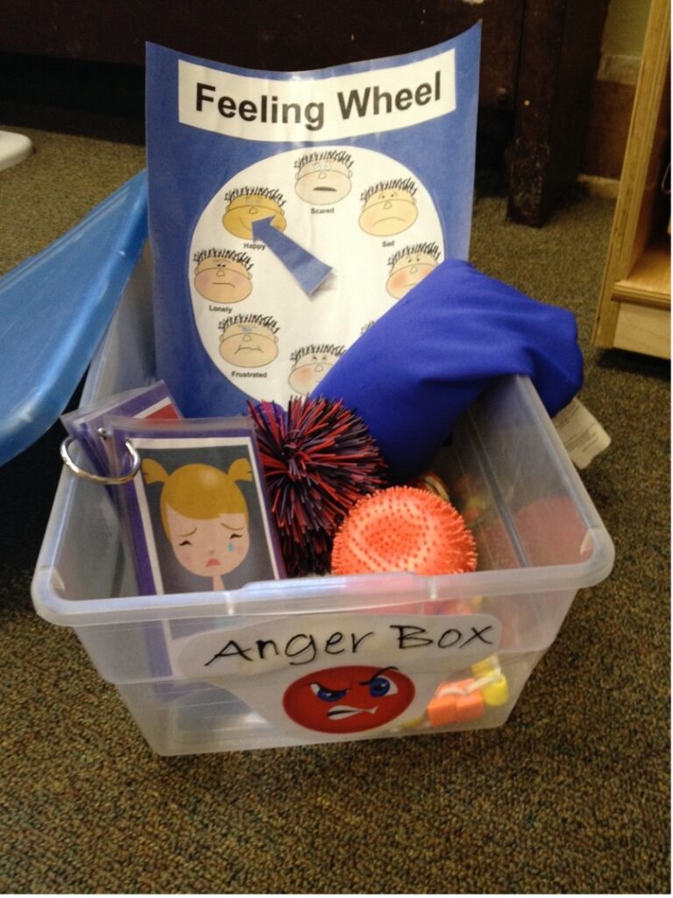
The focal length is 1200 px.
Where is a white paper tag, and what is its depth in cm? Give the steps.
Pixel: (581, 434)
Opposite edges: (567, 405), (592, 459)
Size in the image = √((592 - 567)² + (459 - 405)²) = 60 px
Real size ≈ 3.9 cm
Depth = focal length × real size / size in the image = 1200 × 3.9 / 60 = 78.0 cm
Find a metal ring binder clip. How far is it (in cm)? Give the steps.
Pixel: (97, 476)
Opposite edges: (61, 459), (139, 470)
Size in the image = √((139 - 61)² + (470 - 459)²) = 79 px
Real size ≈ 3.9 cm
Depth = focal length × real size / size in the image = 1200 × 3.9 / 79 = 59.2 cm
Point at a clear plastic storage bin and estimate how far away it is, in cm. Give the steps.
Pixel: (333, 621)
Opposite edges: (41, 616), (611, 566)
Size in the image = √((611 - 41)² + (616 - 566)²) = 572 px
Real size ≈ 28.3 cm
Depth = focal length × real size / size in the image = 1200 × 28.3 / 572 = 59.4 cm
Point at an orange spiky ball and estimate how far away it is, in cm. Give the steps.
Pixel: (404, 535)
Opposite edges: (336, 535), (472, 537)
Size in the image = √((472 - 336)² + (537 - 535)²) = 136 px
Real size ≈ 7.0 cm
Depth = focal length × real size / size in the image = 1200 × 7.0 / 136 = 61.8 cm
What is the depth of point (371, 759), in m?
0.64
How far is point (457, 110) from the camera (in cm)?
77.4
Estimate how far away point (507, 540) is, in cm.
66.3
